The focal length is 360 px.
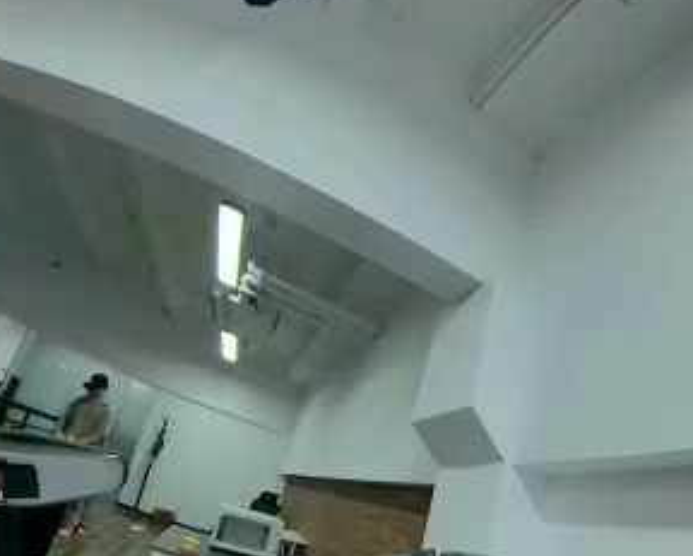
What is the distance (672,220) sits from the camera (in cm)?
77.1

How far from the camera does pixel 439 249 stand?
1.342 m

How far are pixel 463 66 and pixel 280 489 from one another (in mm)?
6374

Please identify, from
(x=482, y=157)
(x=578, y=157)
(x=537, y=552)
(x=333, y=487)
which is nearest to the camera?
(x=537, y=552)

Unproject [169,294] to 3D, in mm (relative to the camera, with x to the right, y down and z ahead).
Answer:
(-2857, 178, 5901)

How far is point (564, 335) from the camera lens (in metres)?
0.988

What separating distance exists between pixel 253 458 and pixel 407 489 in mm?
4816

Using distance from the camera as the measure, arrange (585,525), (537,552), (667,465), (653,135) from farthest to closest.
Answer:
(653,135) > (537,552) > (585,525) > (667,465)

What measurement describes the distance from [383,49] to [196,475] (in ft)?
20.752

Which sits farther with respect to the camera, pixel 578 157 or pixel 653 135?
pixel 578 157

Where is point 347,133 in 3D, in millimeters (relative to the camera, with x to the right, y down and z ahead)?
(-7, -563, 1455)

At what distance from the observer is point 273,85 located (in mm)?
1452

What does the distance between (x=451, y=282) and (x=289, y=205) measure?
0.678 metres

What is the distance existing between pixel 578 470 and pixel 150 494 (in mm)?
6663

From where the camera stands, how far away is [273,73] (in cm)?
148.2

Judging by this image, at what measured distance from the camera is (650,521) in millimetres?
521

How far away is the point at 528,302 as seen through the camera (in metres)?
1.235

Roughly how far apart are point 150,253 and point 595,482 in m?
5.505

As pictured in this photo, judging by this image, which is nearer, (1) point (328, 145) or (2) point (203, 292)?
(1) point (328, 145)

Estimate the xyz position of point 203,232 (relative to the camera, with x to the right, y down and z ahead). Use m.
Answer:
(-1.607, -0.546, 4.227)

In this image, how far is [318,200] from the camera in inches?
52.47

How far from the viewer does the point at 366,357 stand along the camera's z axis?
356.2cm

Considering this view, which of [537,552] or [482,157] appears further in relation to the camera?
[482,157]
